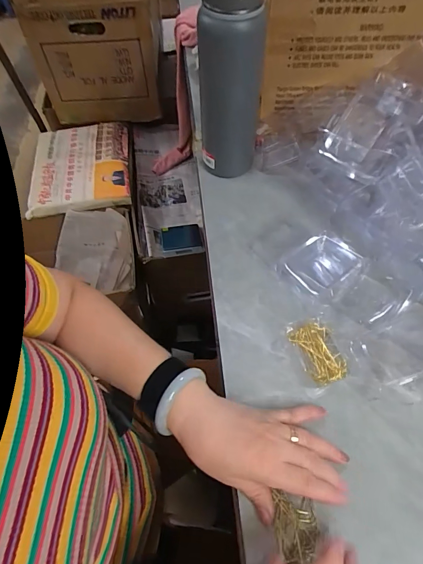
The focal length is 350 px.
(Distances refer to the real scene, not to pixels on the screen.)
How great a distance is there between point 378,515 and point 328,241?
0.303m

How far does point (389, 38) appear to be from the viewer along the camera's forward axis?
0.479 m

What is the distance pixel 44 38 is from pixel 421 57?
0.940 m

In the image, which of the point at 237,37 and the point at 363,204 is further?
the point at 363,204

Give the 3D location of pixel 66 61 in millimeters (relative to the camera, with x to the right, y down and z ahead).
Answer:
(-413, -628, 994)

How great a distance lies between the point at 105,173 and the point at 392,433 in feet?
3.071

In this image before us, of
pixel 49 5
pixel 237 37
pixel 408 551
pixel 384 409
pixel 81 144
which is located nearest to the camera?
pixel 408 551

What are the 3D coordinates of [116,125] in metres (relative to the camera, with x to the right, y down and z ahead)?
(-0.309, -0.513, 1.144)

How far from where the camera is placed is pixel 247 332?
1.373 feet

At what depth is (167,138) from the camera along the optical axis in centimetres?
121.4

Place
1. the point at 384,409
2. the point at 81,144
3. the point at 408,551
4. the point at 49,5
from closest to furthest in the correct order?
the point at 408,551
the point at 384,409
the point at 49,5
the point at 81,144

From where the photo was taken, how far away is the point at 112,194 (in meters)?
0.965

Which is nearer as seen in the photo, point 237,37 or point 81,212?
point 237,37

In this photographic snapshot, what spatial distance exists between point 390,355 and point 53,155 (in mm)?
1045

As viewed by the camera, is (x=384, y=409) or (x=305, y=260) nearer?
(x=384, y=409)

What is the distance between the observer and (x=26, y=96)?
3.646ft

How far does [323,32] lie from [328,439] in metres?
0.514

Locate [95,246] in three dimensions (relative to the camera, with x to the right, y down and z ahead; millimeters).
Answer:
(-364, -111, 1101)

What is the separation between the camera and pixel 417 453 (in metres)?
0.344

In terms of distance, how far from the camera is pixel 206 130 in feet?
1.748

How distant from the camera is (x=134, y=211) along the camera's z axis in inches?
40.17

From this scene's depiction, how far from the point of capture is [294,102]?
0.560 meters

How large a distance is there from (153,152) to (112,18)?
0.371m
